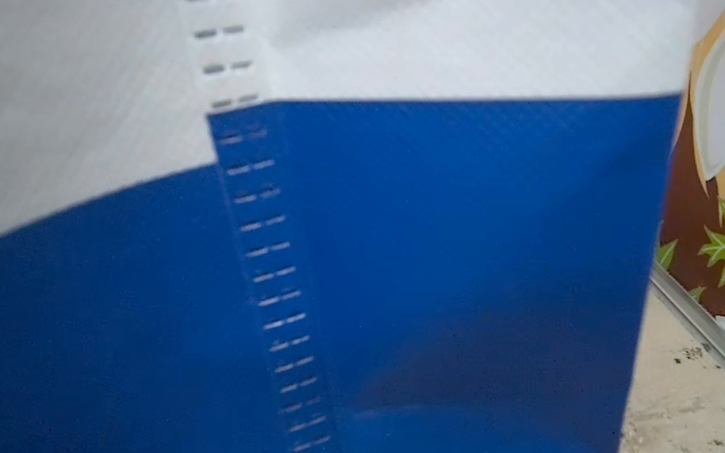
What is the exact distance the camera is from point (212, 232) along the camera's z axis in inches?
2.82

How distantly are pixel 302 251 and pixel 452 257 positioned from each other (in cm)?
2.1

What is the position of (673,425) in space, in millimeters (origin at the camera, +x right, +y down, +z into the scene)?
(158, 94, 246)

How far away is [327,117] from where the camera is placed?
0.068m

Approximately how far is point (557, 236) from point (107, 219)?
58 millimetres

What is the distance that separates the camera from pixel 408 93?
66 millimetres

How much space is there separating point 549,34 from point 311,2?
0.028 metres

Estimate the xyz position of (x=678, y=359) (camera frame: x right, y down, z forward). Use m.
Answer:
(0.184, 0.072, 0.284)

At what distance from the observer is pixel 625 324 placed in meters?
0.082

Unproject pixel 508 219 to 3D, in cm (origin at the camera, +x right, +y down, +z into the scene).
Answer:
(2.0, -0.1, 7.2)

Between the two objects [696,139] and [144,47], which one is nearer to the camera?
[144,47]

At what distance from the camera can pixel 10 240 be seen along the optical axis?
0.221ft

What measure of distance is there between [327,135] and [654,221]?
1.86 inches

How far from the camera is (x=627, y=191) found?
0.070 meters

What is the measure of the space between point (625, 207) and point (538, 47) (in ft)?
0.081

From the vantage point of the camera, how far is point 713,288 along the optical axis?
1.260 feet

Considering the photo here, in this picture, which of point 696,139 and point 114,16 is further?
point 696,139

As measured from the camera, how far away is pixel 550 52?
0.064m

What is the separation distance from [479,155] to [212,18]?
3.5cm

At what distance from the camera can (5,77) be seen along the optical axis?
0.206ft
